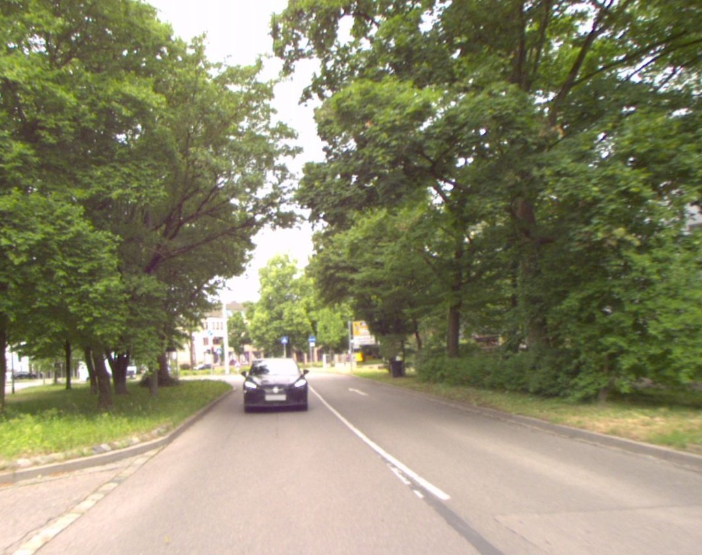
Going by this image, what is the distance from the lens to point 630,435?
10.1 m

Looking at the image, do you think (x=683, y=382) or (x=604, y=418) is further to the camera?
(x=604, y=418)

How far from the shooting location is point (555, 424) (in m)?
11.8

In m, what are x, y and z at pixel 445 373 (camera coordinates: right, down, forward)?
(3.24, 3.55, 21.77)

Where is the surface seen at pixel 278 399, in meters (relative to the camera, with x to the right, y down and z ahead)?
(-2.15, 3.48, 16.44)

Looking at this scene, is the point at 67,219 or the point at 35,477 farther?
the point at 67,219

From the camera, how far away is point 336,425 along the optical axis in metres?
13.5

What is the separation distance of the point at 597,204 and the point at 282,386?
9418 millimetres

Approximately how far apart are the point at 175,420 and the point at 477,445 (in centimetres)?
700

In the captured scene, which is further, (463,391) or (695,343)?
(463,391)

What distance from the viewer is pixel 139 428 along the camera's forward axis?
10805 mm

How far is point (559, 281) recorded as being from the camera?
13063 millimetres

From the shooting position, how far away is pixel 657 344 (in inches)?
416

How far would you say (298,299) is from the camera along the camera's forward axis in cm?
6921

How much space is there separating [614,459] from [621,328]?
2.99 metres

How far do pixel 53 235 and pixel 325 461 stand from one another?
21.0ft

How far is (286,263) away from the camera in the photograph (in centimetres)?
7111

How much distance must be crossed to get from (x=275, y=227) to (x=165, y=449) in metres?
8.84

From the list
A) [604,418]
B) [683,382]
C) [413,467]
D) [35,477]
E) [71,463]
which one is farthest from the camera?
[604,418]

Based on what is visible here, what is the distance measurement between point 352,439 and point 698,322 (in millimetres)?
6135

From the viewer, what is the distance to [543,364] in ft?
48.0

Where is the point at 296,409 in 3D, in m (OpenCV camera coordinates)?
(-1.78, 4.03, 17.61)

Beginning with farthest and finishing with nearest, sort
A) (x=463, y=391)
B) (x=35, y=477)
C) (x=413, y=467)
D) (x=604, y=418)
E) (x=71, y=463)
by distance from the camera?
(x=463, y=391), (x=604, y=418), (x=413, y=467), (x=71, y=463), (x=35, y=477)
